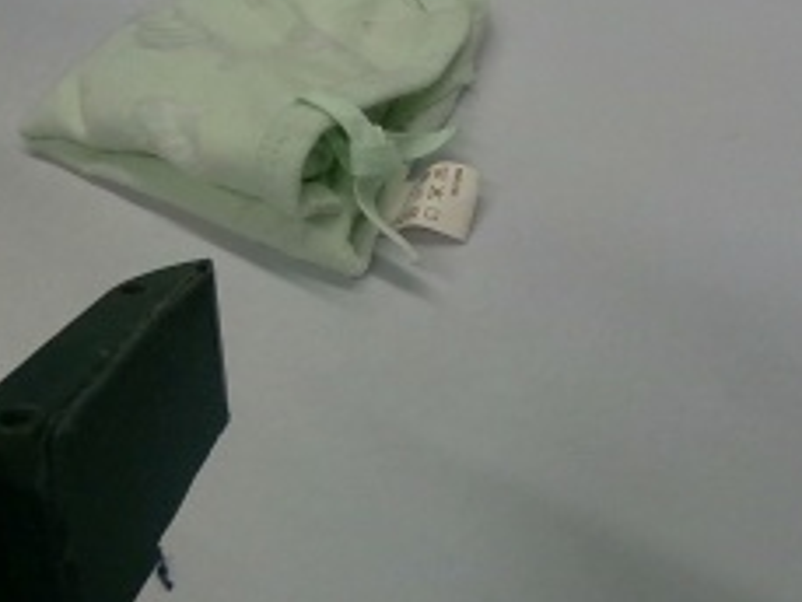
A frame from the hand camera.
Work out how far the drawstring is from the camera's viewpoint. No need to be exact. Write numbers in words.

Seventeen centimetres.

I'm wondering whether the small white tag is less wide than 3 centimetres. Write 1 for yes and 0 for no.

1

